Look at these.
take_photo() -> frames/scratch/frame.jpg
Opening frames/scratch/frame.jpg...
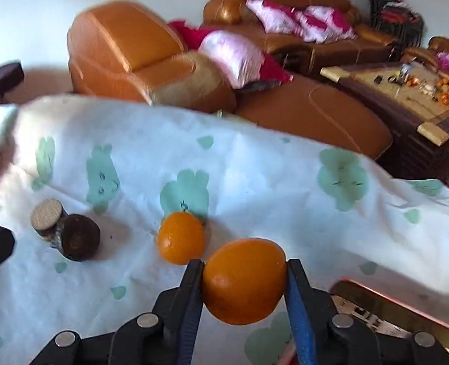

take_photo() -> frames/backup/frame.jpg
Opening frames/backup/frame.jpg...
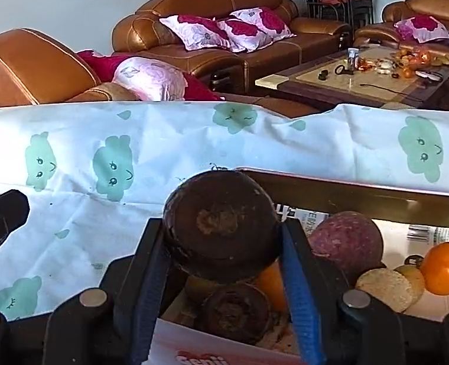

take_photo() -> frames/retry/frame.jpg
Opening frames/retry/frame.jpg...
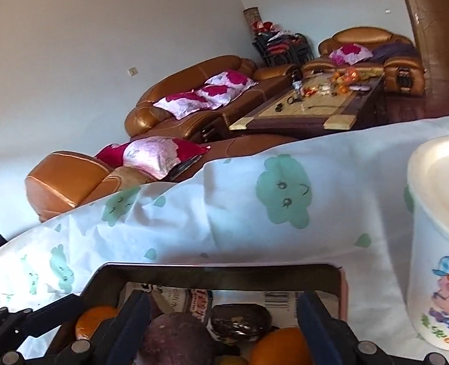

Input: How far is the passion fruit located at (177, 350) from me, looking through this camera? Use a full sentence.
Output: The estimated depth of the passion fruit located at (177, 350) from the camera is 11.8 cm.
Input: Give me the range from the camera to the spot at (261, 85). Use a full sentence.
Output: The spot at (261, 85) has a depth from the camera of 291.6 cm.
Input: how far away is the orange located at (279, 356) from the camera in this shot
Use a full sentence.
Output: The depth at the orange located at (279, 356) is 10.8 cm.
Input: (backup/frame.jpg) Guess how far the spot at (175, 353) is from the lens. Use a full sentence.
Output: From the lens, the spot at (175, 353) is about 15.8 cm away.
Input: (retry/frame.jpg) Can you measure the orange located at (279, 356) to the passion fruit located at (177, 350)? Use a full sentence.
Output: The straight-line distance between the orange located at (279, 356) and the passion fruit located at (177, 350) is 5.5 cm.
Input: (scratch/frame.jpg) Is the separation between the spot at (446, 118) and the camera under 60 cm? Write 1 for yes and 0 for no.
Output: 0
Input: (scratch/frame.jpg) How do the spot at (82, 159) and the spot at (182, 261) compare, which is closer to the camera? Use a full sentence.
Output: Of the spot at (182, 261) and the spot at (82, 159), the one nearer the lens is the spot at (182, 261).
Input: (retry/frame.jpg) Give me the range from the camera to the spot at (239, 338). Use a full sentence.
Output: The distance from the camera to the spot at (239, 338) is 13.1 cm.
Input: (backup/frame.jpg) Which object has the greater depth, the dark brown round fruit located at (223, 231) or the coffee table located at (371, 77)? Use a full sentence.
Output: Between the dark brown round fruit located at (223, 231) and the coffee table located at (371, 77), the one lying at greater depth is the coffee table.
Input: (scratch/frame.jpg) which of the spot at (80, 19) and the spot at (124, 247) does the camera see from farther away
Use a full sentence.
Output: Depth comparison of the spot at (80, 19) and the spot at (124, 247): the farther is the spot at (80, 19).
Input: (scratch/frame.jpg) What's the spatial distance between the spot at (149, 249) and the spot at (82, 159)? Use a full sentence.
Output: The straight-line distance between the spot at (149, 249) and the spot at (82, 159) is 11.9 cm.
